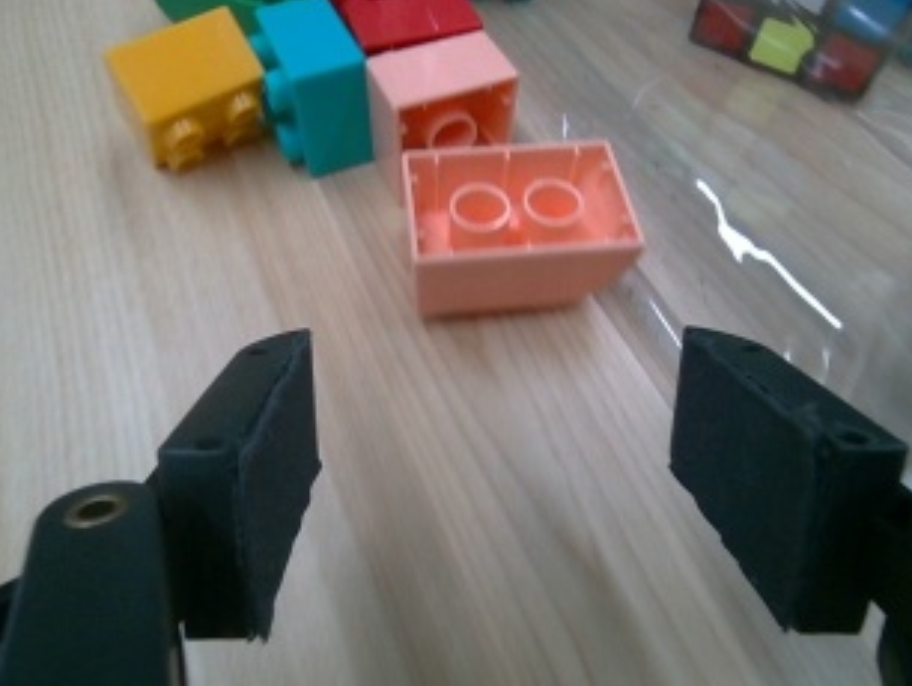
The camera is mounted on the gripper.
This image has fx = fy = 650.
[request] The cube located at <794, 37> sits toward which compass direction, west or east, if this photo was taken with the camera level and looking north?
[A] east
[B] west
[reply] A
[request] Nudging the cube located at <794, 37> so it sits nearer the image's vertical centre line means moving it which way, left or right?
[A] right
[B] left
[reply] B
